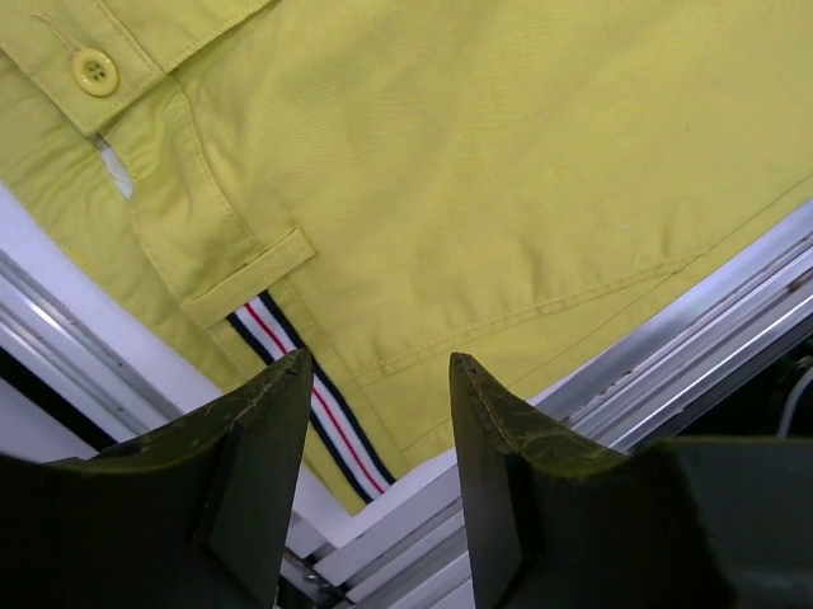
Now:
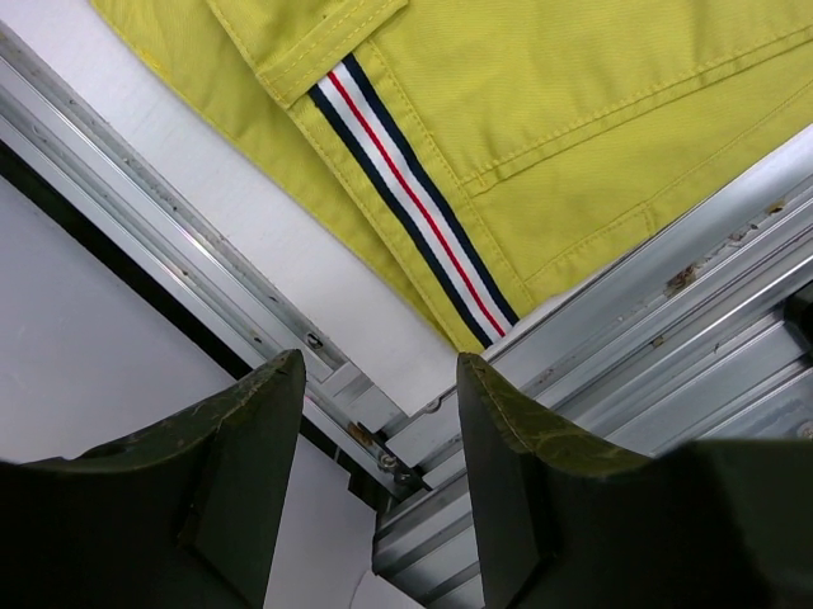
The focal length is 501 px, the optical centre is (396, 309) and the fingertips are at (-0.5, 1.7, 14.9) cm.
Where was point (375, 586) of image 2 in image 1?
out of view
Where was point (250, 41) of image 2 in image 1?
[178, 282]
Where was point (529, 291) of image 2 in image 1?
[405, 459]
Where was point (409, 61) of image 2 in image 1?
[314, 291]
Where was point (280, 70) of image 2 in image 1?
[202, 303]
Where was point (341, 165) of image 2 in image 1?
[249, 368]
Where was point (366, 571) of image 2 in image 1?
out of view
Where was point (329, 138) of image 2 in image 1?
[241, 349]
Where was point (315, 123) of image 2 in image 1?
[230, 338]
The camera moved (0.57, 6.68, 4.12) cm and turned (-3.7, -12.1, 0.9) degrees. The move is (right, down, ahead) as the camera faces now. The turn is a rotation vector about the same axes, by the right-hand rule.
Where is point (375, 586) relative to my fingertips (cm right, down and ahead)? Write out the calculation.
Match in image 1: out of view, so can't triangulate
Depth ≈ 26.4 cm
Right of the camera ≈ -1.1 cm
Down from the camera ≈ 14.8 cm
Offset = (right, down, depth) - fingertips = (-1.1, 14.8, 26.4) - (-0.5, 1.7, 14.9) = (-0.6, 13.1, 11.5) cm
Would closing now pinch that exact spot? no
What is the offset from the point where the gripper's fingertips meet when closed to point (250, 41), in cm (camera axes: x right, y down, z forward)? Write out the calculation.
Match in image 1: (178, 282)
Lens distortion: small
Without the rotation = (178, 282) rotated by (3.7, 12.1, -0.9) degrees = (293, 255)
Parallax in y = 255 - 41 = 214 px
Pixels from centre = 255 - 309 = -54 px
Depth = (focal length * move down - pixels from centre * move ahead) / parallax = (501 * 6.68 - (-54) * 4.12) / 214 = (3346.68 - (-222.48)) / 214 = 3569.16 / 214 = 16.7 cm
Right of the camera ≈ -4.9 cm
Down from the camera ≈ -9.1 cm
Offset = (right, down, depth) - fingertips = (-4.9, -9.1, 16.7) - (-0.5, 1.7, 14.9) = (-4.4, -10.8, 1.8) cm
Would closing now pinch that exact spot? no
